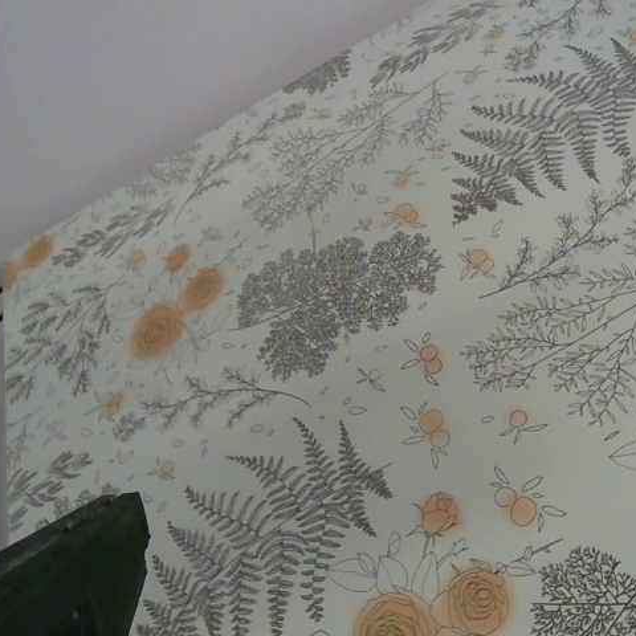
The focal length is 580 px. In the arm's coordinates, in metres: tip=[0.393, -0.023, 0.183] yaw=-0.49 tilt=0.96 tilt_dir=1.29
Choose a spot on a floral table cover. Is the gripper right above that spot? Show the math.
Floral table cover: pixel (529, 288)
Where the gripper would land: (536, 584)
Gap right in the picture ≈ 0.012 m
Gap up in the picture ≈ 0.140 m
Picture right, in the arm's axes = (cos(yaw), sin(yaw)) = (cos(-0.49), sin(-0.49)) = (0.882, -0.471)
Picture up, in the arm's axes = (-sin(yaw), cos(yaw)) = (0.471, 0.882)
Move = gap right * picture right + gap up * picture up = 0.012 * (0.882, -0.471) + 0.140 * (0.471, 0.882) = (0.077, 0.118) m
New position = tip + move = (0.393, -0.023) + (0.077, 0.118) = (0.470, 0.095) m
Length of the move = sqrt(0.077^2 + 0.118^2) = 0.141 m
Lined up (within 0.02 m)? 0.141 >= 0.02, so no
